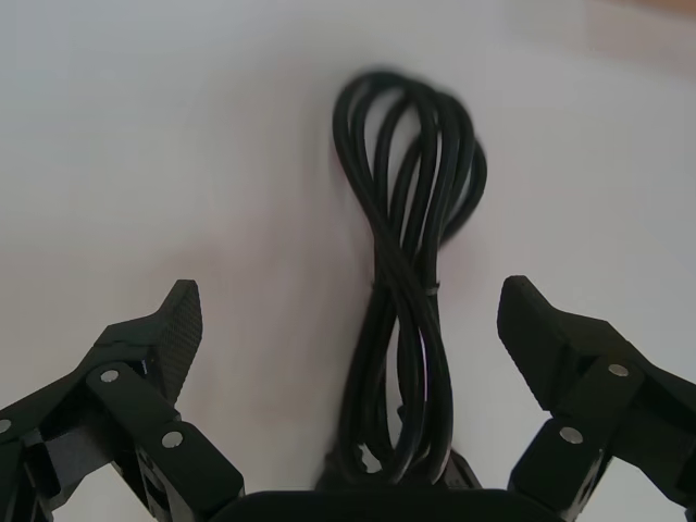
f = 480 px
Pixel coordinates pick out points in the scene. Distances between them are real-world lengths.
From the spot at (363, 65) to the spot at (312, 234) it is 3.0 inches.
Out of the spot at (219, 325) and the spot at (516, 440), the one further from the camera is the spot at (516, 440).
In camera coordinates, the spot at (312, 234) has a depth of 7.8 inches.
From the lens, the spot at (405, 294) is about 6.9 inches away.
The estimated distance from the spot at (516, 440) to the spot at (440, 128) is 5.6 inches.
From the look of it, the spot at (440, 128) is 7.6 inches from the camera.
